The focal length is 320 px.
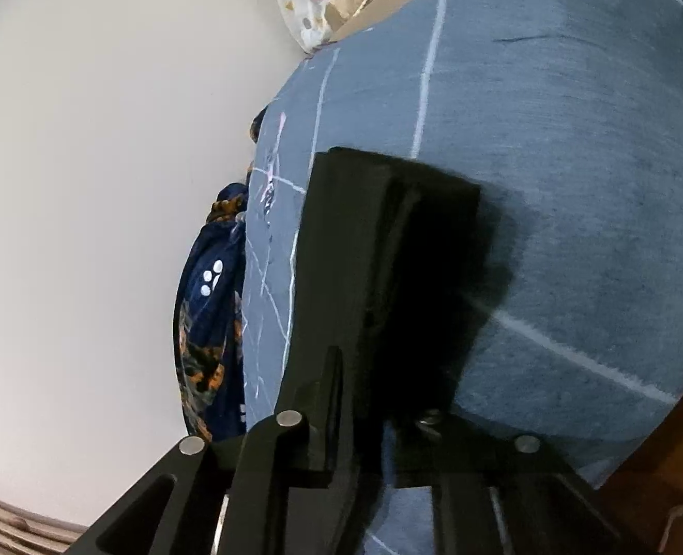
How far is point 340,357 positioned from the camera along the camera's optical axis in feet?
0.351

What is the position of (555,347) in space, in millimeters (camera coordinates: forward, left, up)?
(61, -49, -16)

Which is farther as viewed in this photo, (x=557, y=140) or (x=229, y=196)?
(x=229, y=196)

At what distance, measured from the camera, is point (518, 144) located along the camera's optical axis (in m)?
0.066

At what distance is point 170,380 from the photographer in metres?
0.746

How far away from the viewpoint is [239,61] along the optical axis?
1.822ft

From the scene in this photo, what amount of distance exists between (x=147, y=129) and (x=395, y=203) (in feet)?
2.267

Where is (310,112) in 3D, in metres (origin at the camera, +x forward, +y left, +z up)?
(0.224, 0.025, 0.128)

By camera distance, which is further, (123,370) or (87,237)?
(123,370)

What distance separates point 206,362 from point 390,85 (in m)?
0.605

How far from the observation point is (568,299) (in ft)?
0.189

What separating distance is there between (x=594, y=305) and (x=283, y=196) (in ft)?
0.923

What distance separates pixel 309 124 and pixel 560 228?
8.37 inches

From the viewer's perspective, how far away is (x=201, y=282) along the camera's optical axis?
610 mm

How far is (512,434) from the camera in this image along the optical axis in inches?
2.77

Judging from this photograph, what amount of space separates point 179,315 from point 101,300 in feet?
0.743

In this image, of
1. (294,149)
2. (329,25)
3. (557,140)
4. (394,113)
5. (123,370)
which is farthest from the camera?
(123,370)

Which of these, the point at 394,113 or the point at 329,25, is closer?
the point at 394,113

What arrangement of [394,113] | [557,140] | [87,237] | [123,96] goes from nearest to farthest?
1. [557,140]
2. [394,113]
3. [123,96]
4. [87,237]

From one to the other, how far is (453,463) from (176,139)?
0.719m

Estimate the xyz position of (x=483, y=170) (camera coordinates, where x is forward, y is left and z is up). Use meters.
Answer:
(0.078, -0.039, 0.029)

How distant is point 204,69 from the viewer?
21.04 inches

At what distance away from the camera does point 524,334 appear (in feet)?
0.223
